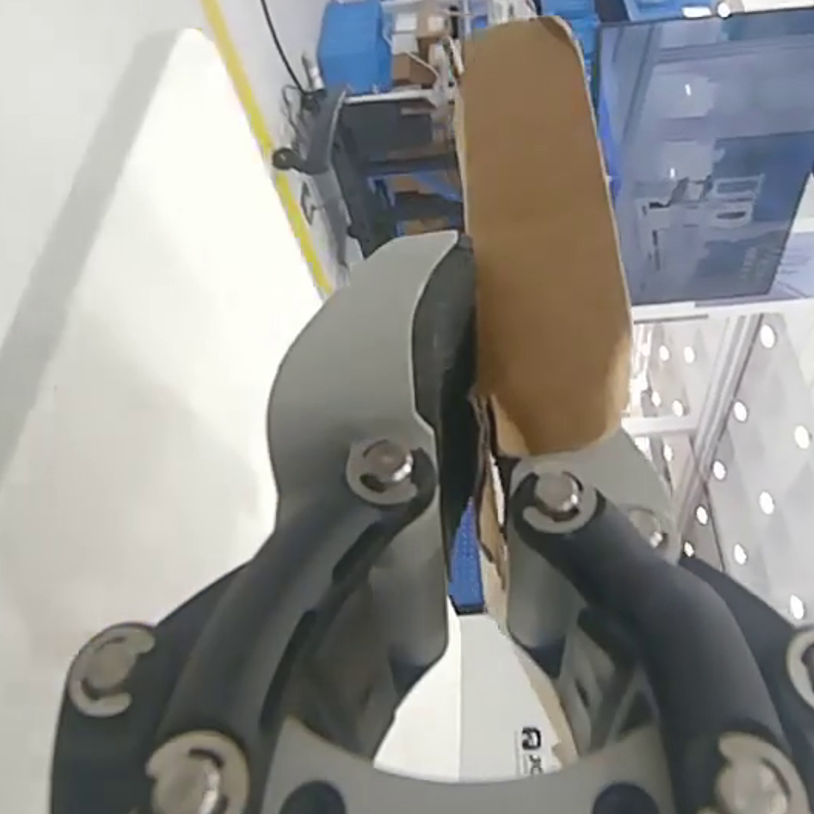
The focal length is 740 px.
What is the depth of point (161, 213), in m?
0.236
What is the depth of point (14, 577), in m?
0.152
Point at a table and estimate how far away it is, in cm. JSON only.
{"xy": [124, 275], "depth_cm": 21.0}
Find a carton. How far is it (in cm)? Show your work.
Position in the image: (538, 242)
Opposite edges: (471, 241), (616, 231)
Size in pixels = √((616 - 471)² + (241 - 231)²) = 145 px
True size ≈ 2.5 cm
Depth = focal length · true size / size in pixels = 740 · 2.5 / 145 = 12.8 cm
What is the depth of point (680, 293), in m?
3.220
